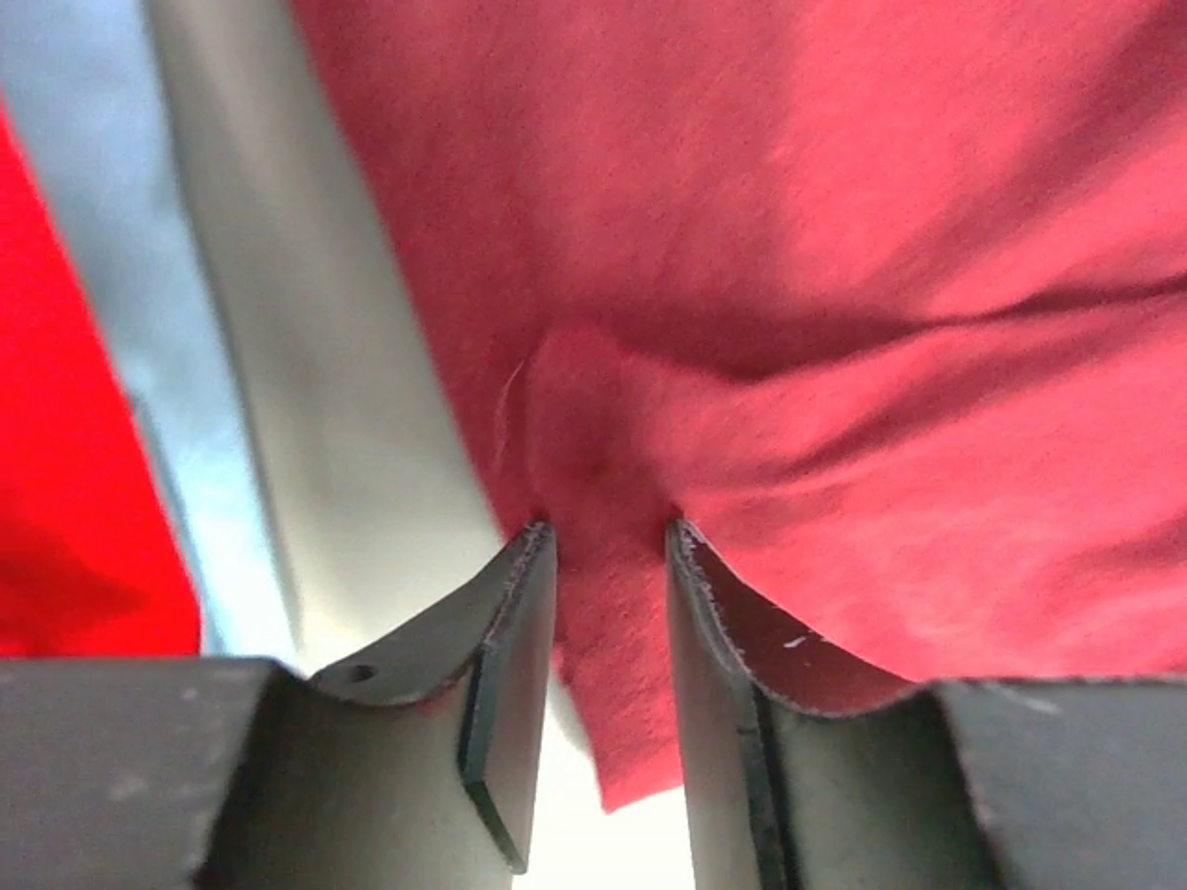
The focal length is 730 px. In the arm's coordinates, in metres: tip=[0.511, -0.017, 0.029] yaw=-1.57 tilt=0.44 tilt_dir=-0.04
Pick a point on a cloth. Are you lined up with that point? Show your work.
Cloth: at (805, 277)
Where the gripper would land: (607, 533)
Gap right in the image ≈ 0.036 m
Gap up in the image ≈ 0.052 m
Image right, in the arm's axes = (cos(yaw), sin(yaw)) = (cos(-1.57), sin(-1.57)) = (0.001, -1.000)
Image up, in the arm's axes = (-sin(yaw), cos(yaw)) = (1.000, 0.001)
Move = gap right × image right + gap up × image up = 0.036 × (0.001, -1.000) + 0.052 × (1.000, 0.001) = (0.052, -0.036) m
Target = tip + move = (0.511, -0.017) + (0.052, -0.036) = (0.563, -0.053) m
Length of the move = √(0.052² + (-0.036)²) = 0.063 m
Lined up (within 0.02 m)? 0.063 ≥ 0.02, so no
